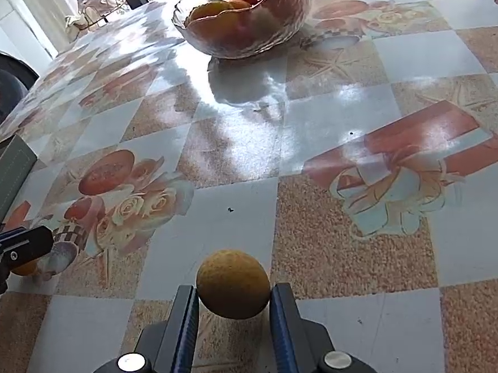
Can you estimate how wide the dull yellow round fruit at column 233, row 283 actually is?
Answer: 2.5 cm.
Report the depth value at the dull yellow round fruit at column 233, row 283.
Answer: 11.4 cm.
